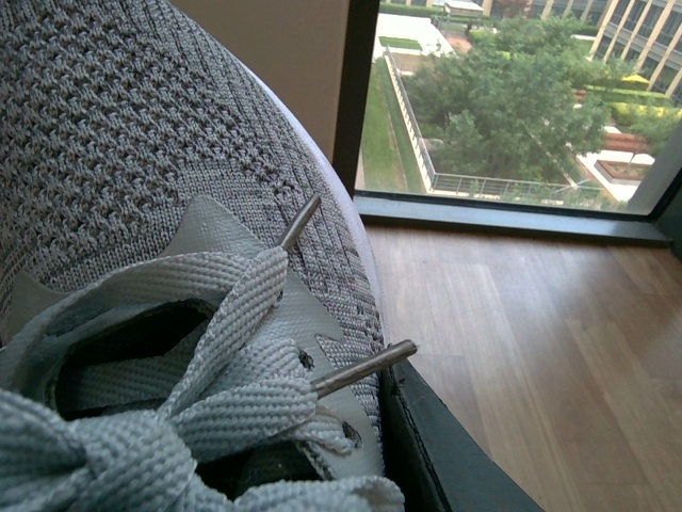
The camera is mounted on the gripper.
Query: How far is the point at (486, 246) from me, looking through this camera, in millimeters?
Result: 1029
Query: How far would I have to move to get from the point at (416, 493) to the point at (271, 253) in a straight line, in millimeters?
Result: 48
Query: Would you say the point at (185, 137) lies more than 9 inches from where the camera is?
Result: No
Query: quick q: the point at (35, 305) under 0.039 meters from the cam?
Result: No
